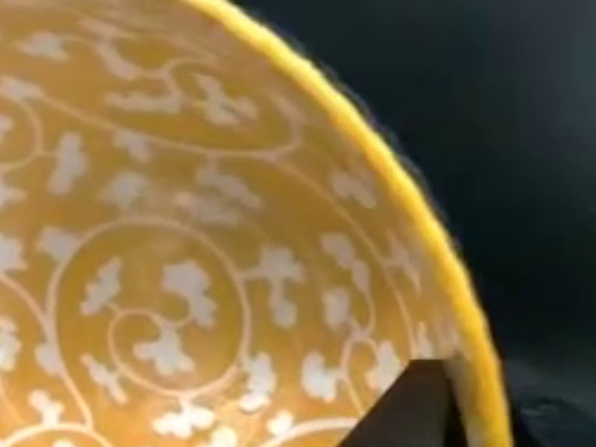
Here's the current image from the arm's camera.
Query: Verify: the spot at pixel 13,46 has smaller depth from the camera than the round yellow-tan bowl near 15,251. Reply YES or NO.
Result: YES
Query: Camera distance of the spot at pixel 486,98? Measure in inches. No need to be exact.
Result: About 5 inches from the camera.
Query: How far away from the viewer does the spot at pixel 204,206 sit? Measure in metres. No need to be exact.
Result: Somewhere near 0.13 metres.
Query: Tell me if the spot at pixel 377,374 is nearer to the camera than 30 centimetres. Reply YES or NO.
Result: YES
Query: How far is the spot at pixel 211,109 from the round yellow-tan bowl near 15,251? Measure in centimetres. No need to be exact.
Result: Roughly 5 centimetres.
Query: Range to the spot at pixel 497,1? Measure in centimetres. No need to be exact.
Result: It's about 12 centimetres away.
